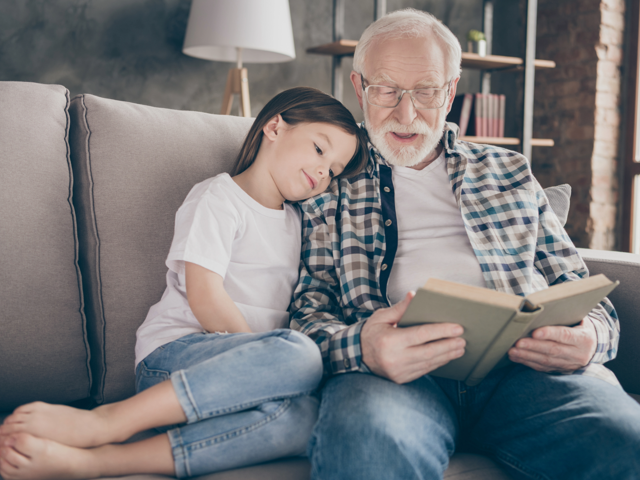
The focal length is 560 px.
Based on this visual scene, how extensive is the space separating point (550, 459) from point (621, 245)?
119 inches

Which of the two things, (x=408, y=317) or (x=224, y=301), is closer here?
(x=408, y=317)

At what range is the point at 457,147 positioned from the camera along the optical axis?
1.40 metres

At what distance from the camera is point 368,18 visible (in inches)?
136

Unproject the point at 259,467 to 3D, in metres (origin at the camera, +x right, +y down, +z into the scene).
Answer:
(-0.09, 0.35, 0.87)

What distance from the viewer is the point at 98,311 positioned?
3.82ft

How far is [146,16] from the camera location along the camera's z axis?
2.91 meters

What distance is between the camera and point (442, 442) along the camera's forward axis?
87cm

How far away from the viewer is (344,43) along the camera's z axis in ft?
9.19

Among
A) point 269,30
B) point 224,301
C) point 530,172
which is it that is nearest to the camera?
point 224,301

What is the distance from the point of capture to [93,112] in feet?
4.00

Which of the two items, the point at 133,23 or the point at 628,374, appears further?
the point at 133,23

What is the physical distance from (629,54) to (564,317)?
3.13 meters

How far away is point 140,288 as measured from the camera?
1.17m

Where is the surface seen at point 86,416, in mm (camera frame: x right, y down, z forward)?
(-345, 262, 849)

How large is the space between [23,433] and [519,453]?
2.45 feet

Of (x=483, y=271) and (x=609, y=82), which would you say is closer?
(x=483, y=271)

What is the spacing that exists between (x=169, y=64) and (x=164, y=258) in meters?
2.10

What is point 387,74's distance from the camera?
1.33 meters

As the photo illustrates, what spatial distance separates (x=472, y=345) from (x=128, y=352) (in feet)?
2.27

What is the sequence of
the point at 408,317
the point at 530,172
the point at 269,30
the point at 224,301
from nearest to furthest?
1. the point at 408,317
2. the point at 224,301
3. the point at 530,172
4. the point at 269,30

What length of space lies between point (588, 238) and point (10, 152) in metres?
3.15

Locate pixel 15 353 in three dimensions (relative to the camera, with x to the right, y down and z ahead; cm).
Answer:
(-56, 21, 105)
